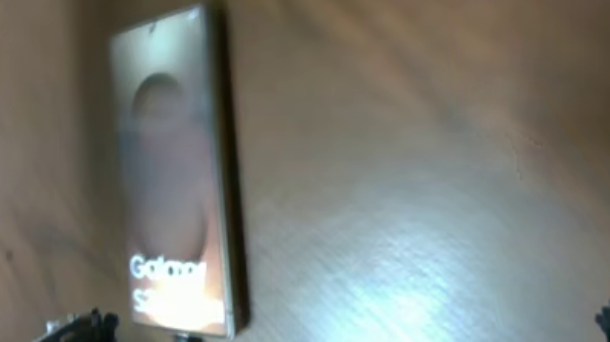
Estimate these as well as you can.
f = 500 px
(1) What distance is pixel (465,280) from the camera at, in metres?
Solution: About 0.186 metres
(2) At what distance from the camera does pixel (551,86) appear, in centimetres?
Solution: About 16.6 centimetres
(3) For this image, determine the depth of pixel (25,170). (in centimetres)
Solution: About 34.9 centimetres
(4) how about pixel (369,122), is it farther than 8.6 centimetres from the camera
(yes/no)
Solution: Yes
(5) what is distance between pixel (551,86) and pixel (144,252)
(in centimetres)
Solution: About 21.6 centimetres
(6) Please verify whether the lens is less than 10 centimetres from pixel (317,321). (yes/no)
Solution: No
